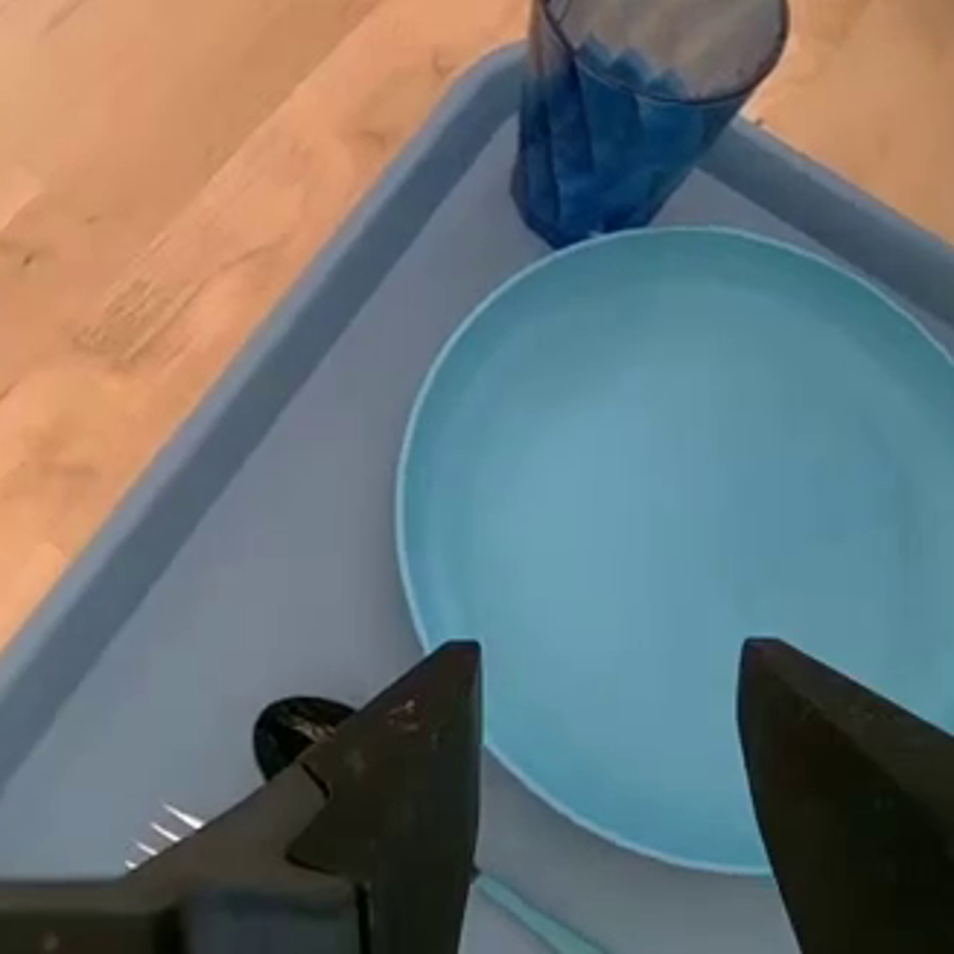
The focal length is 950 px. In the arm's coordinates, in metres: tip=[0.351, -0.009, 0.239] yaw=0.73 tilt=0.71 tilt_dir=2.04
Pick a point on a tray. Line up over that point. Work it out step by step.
Tray: pixel (226, 605)
Where the gripper would land: (411, 802)
Error right in the image ≈ -0.069 m
Error up in the image ≈ 0.067 m
Image right, in the arm's axes = (cos(yaw), sin(yaw)) = (cos(0.73), sin(0.73)) = (0.745, 0.667)
Image up, in the arm's axes = (-sin(yaw), cos(yaw)) = (-0.667, 0.745)
Move = error right × image right + error up × image up = -0.069 × (0.745, 0.667) + 0.067 × (-0.667, 0.745) = (-0.096, 0.004) m
Goal = tip + move = (0.351, -0.009) + (-0.096, 0.004) = (0.255, -0.005) m
Distance to move = √((-0.096)² + 0.004²) = 0.096 m
Already lined up (within 0.02 m)? 0.096 ≥ 0.02, so no
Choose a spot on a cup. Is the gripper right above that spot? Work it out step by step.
Cup: pixel (692, 59)
Where the gripper would land: (411, 802)
Error right in the image ≈ 0.087 m
Error up in the image ≈ 0.268 m
Image right, in the arm's axes = (cos(yaw), sin(yaw)) = (cos(0.73), sin(0.73)) = (0.745, 0.667)
Image up, in the arm's axes = (-sin(yaw), cos(yaw)) = (-0.667, 0.745)
Move = error right × image right + error up × image up = 0.087 × (0.745, 0.667) + 0.268 × (-0.667, 0.745) = (-0.114, 0.258) m
Goal = tip + move = (0.351, -0.009) + (-0.114, 0.258) = (0.237, 0.249) m
Distance to move = √((-0.114)² + 0.258²) = 0.282 m
Lined up (within 0.02 m)? 0.282 ≥ 0.02, so no
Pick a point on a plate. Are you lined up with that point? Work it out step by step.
Plate: pixel (707, 468)
Where the gripper would land: (411, 802)
Error right in the image ≈ 0.112 m
Error up in the image ≈ 0.132 m
Image right, in the arm's axes = (cos(yaw), sin(yaw)) = (cos(0.73), sin(0.73)) = (0.745, 0.667)
Image up, in the arm's axes = (-sin(yaw), cos(yaw)) = (-0.667, 0.745)
Move = error right × image right + error up × image up = 0.112 × (0.745, 0.667) + 0.132 × (-0.667, 0.745) = (-0.005, 0.173) m
Goal = tip + move = (0.351, -0.009) + (-0.005, 0.173) = (0.346, 0.164) m
Distance to move = √((-0.005)² + 0.173²) = 0.173 m
Lined up (within 0.02 m)? 0.173 ≥ 0.02, so no
